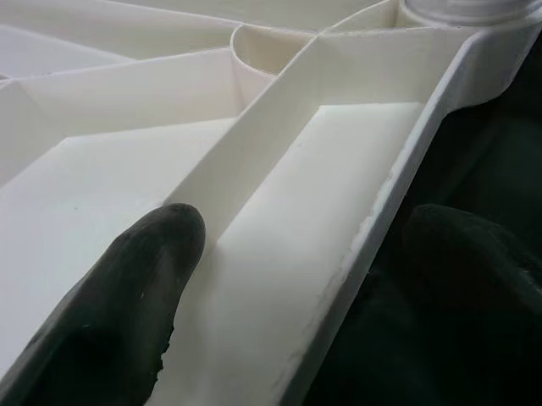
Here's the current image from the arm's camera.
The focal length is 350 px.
In camera coordinates, the surface at (7, 189) has a depth of 210 millimetres.
Between the surface at (224, 254) and the surface at (39, 136), the lens is nearest to the surface at (224, 254).
Measured from the camera, the closer of the surface at (262, 288) and the surface at (418, 243) is the surface at (418, 243).
The scene depth at the surface at (279, 188) is 145 millimetres.
